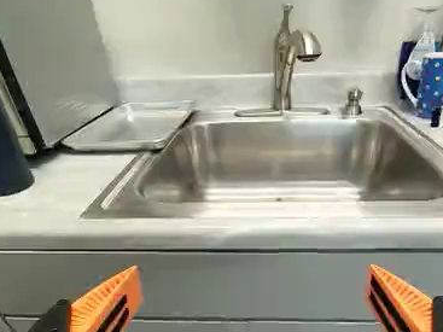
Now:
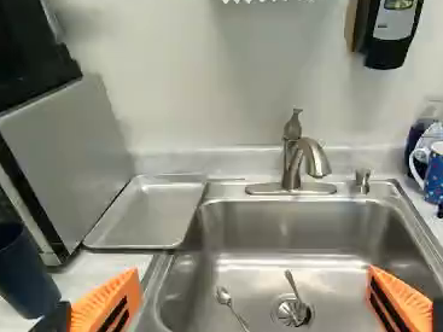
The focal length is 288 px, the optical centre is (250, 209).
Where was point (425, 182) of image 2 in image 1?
[418, 98]
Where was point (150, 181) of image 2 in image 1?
[136, 108]
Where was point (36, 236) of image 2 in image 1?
[12, 116]
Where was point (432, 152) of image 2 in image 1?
[425, 60]
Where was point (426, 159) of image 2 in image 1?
[419, 74]
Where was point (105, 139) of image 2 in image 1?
[90, 50]
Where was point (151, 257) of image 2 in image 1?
[133, 157]
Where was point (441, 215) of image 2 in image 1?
[434, 125]
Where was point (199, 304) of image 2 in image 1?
hidden
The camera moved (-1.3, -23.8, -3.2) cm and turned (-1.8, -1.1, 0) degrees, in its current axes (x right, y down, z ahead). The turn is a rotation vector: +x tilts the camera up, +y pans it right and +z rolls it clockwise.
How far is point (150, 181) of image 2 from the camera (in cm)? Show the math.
Same point in image 1: (136, 108)
Lens distortion: small
Corrected for the turn = (136, 108) rotated by (1.8, 1.1, 0) degrees = (141, 99)
Parallax in y = 99 - 181 = -82 px
Pixels from centre = 99 - 209 = -110 px
Depth = (focal length * move down - pixels from centre * move ahead) / parallax = (288 * (-23.8) - (-110) * (-3.2)) / (-82) = (-6854.4 - 352) / (-82) = -7206.4 / (-82) = 87.9 cm
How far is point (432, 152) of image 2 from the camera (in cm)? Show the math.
Same point in image 1: (425, 60)
Lens distortion: small
Corrected for the turn = (425, 60) rotated by (1.8, 1.1, 0) degrees = (436, 46)
Parallax in y = 46 - 152 = -106 px
Pixels from centre = 46 - 209 = -163 px
Depth = (focal length * move down - pixels from centre * move ahead) / parallax = (288 * (-23.8) - (-163) * (-3.2)) / (-106) = (-6854.4 - 521.6) / (-106) = -7376 / (-106) = 69.6 cm
